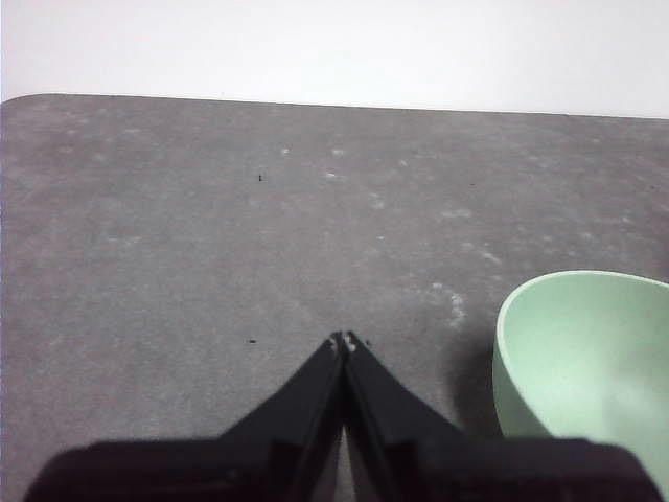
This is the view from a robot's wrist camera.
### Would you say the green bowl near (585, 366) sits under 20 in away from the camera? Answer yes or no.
yes

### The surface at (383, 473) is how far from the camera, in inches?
The camera is 3 in from the surface at (383, 473).

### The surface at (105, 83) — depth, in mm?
Around 705 mm.

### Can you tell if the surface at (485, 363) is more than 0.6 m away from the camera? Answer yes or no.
no

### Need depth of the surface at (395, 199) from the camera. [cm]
That's 49 cm.

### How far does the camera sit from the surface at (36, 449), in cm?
It's 23 cm away.

